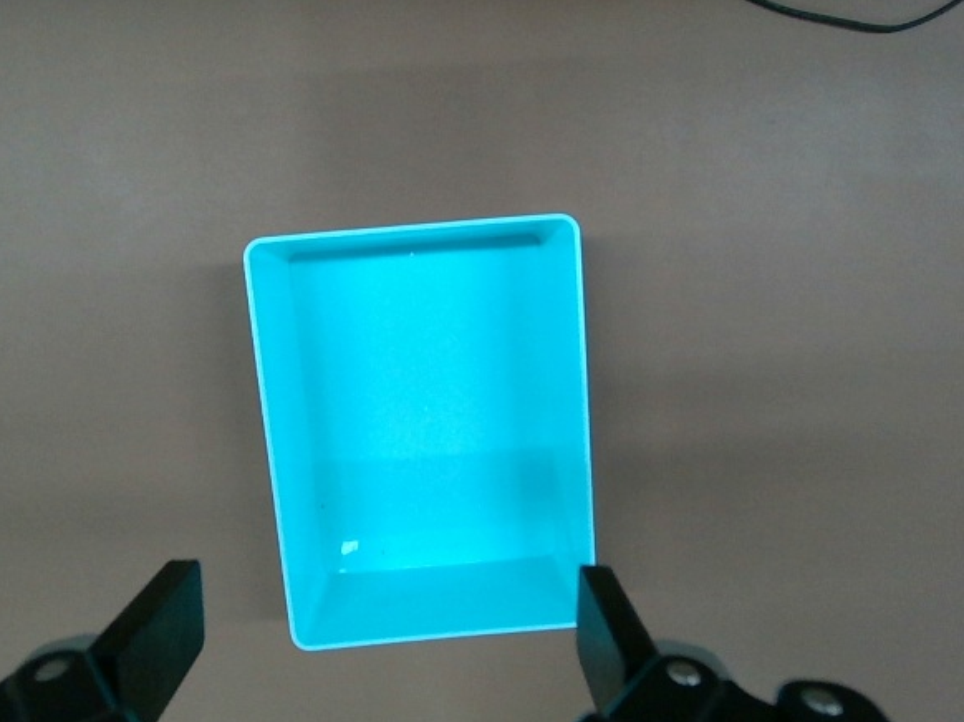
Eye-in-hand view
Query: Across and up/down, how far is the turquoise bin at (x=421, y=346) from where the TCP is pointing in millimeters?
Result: 0 millimetres to the right; 12 millimetres up
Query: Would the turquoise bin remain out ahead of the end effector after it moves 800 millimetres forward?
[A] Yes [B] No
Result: B
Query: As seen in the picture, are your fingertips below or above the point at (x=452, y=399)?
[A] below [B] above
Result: A
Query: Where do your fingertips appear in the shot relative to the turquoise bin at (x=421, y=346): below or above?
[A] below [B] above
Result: A
